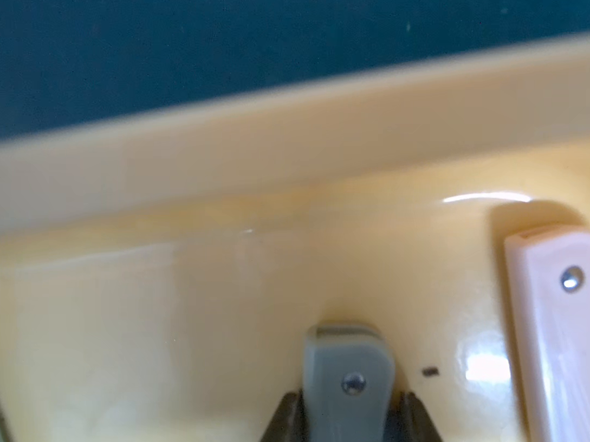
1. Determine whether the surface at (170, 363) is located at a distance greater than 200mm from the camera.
no
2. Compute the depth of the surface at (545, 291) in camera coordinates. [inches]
Its depth is about 2.8in.
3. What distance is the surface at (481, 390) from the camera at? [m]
Roughly 0.083m.
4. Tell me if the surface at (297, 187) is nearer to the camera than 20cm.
yes
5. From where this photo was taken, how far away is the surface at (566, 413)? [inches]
Estimated at 2.8in.
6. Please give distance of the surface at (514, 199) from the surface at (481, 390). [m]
Just about 0.044m.
